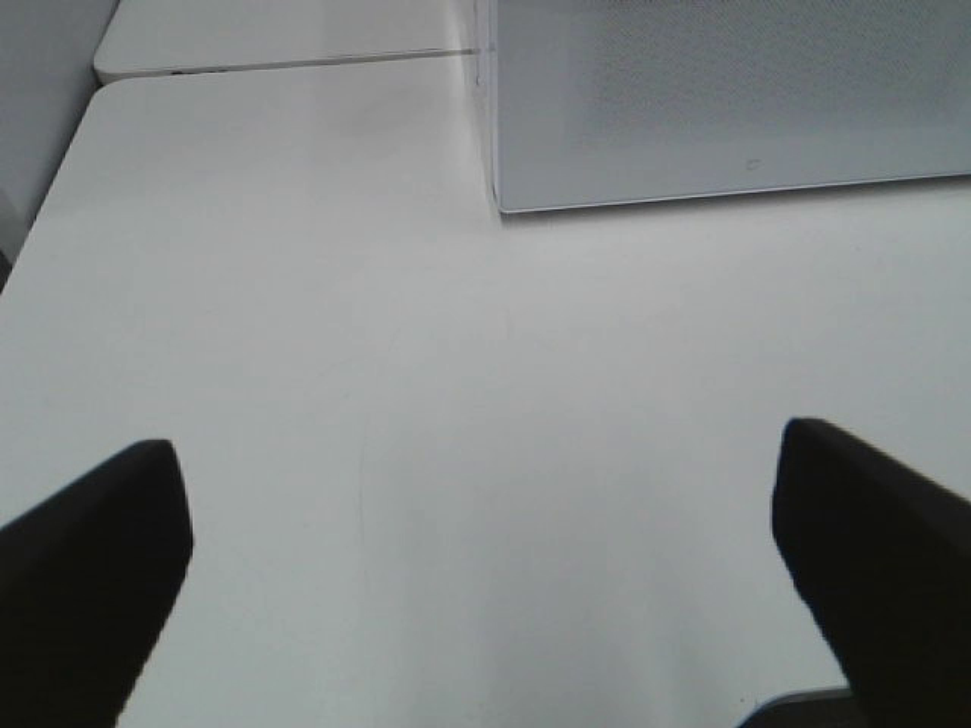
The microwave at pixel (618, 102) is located 39.6cm from the end effector's fingertips.
